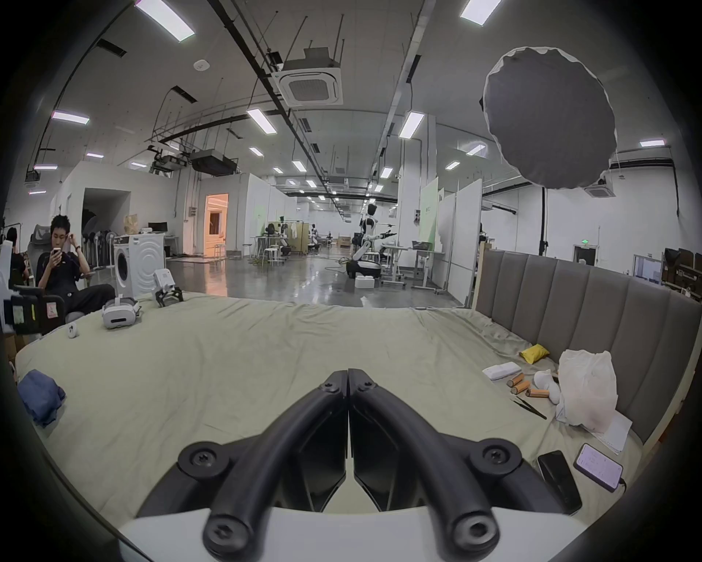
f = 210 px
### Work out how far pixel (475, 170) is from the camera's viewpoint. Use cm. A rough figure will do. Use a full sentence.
Looking through the camera, pixel (475, 170) is about 651 centimeters away.

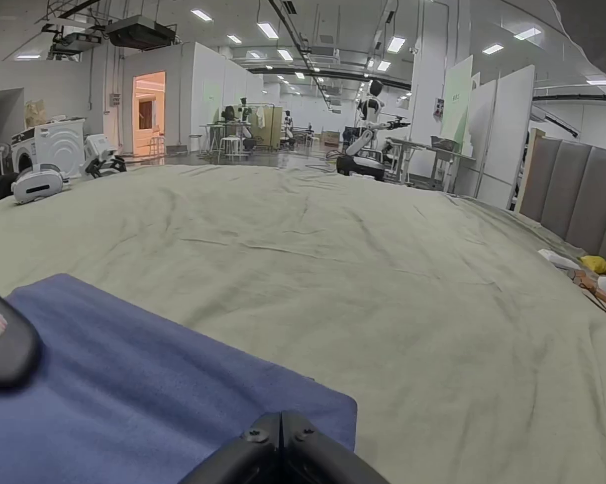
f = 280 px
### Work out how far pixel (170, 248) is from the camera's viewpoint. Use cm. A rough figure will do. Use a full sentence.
Looking through the camera, pixel (170, 248) is about 31 centimeters away.

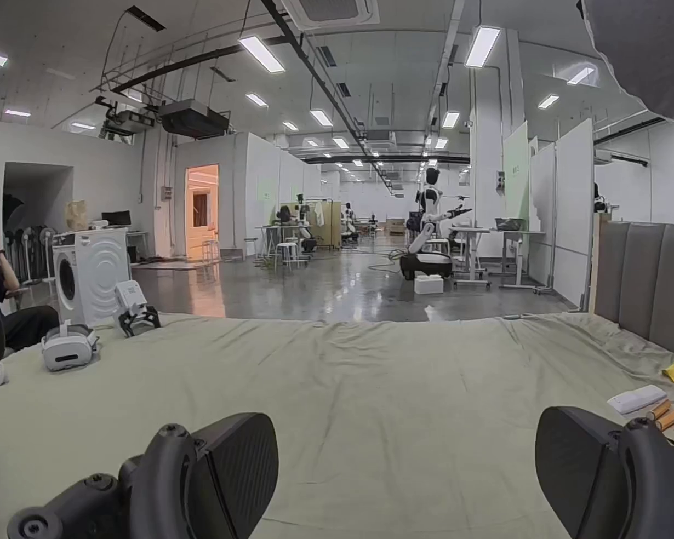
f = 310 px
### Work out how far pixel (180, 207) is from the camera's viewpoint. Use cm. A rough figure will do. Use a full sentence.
Looking through the camera, pixel (180, 207) is about 717 centimeters away.

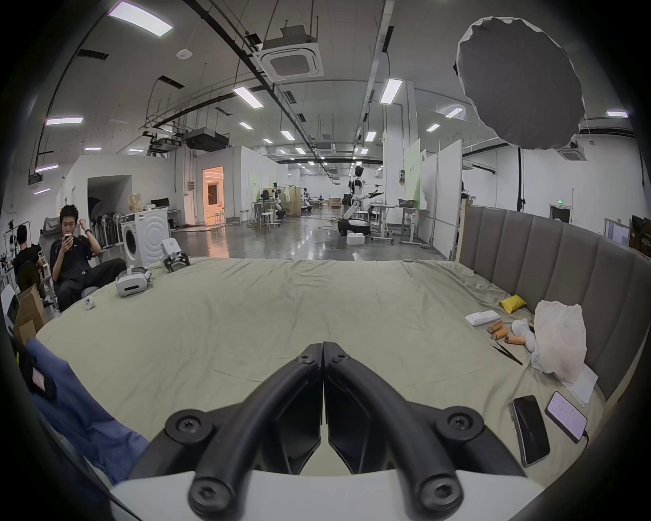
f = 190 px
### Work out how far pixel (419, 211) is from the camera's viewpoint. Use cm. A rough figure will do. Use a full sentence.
Looking through the camera, pixel (419, 211) is about 375 centimeters away.

